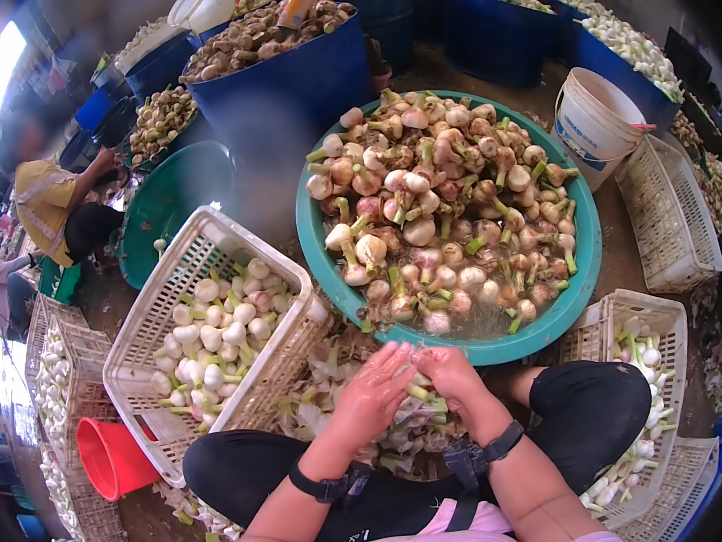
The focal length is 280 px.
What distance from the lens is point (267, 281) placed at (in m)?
0.696

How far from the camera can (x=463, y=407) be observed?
1.002 feet

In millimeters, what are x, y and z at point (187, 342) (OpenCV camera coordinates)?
(-414, 170, 554)

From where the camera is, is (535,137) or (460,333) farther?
(535,137)

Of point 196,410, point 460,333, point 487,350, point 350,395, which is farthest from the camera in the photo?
point 196,410

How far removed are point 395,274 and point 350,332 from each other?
0.203m

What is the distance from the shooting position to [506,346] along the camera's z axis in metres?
0.442

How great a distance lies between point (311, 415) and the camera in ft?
1.828

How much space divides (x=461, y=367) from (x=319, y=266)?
329 millimetres

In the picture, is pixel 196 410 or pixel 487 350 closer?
pixel 487 350

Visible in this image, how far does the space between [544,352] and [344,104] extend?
2.749 feet

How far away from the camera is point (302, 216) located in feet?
1.908

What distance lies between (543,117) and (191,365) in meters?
1.593

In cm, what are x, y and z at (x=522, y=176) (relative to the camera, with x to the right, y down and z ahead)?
(37.0, -21.6, 53.2)

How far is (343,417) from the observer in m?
0.296

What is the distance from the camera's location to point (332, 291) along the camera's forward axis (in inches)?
20.57

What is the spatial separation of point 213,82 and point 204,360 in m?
0.677

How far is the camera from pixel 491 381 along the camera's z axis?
54.9 cm

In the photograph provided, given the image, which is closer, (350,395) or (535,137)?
(350,395)

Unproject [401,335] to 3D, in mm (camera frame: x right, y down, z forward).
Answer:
(70, 111, 470)

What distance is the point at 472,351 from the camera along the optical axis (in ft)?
1.478

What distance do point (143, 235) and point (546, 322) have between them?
127.1 centimetres

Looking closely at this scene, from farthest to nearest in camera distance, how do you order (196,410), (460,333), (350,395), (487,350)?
(196,410), (460,333), (487,350), (350,395)
